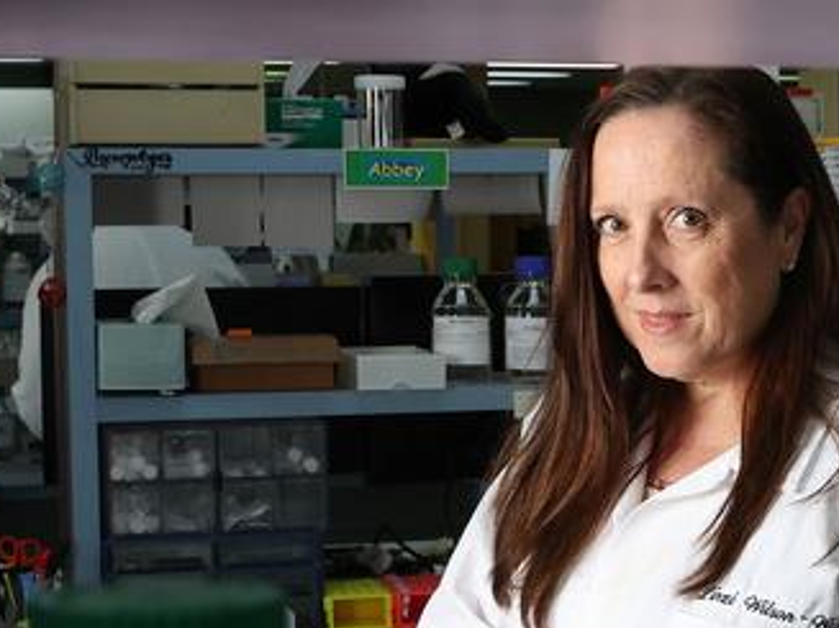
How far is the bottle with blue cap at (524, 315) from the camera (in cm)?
376.2
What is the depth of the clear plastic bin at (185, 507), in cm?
362.1
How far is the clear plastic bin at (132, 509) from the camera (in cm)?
357.6
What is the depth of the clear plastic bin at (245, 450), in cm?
365.2
